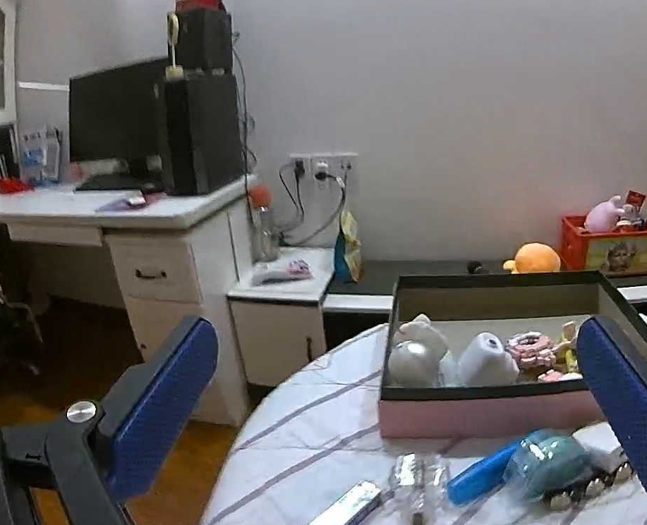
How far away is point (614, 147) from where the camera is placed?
123.5 cm

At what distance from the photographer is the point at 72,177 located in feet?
5.806

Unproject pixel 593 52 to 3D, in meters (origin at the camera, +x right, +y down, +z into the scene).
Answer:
(0.900, -0.693, 1.133)

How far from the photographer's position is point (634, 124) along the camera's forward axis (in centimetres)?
118.5

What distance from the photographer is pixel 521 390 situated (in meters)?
0.327

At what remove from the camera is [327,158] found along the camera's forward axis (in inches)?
58.51

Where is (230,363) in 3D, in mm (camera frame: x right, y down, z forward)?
(-300, 324, 1345)

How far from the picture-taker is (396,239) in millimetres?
1543

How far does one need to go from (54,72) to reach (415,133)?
1.726m

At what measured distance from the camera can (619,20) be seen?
106.1 centimetres

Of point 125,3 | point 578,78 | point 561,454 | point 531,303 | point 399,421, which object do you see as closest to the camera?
point 561,454

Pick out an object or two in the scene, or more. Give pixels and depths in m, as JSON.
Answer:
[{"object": "box", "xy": [481, 414], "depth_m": 0.342}, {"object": "blue pen", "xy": [480, 471], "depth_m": 0.291}]

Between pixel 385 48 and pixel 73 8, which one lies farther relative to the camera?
pixel 73 8

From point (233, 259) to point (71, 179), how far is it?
1.038m

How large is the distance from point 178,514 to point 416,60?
158.1 centimetres

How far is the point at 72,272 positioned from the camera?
208.1cm

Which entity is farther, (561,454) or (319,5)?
(319,5)

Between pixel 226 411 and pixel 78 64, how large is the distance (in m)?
1.591
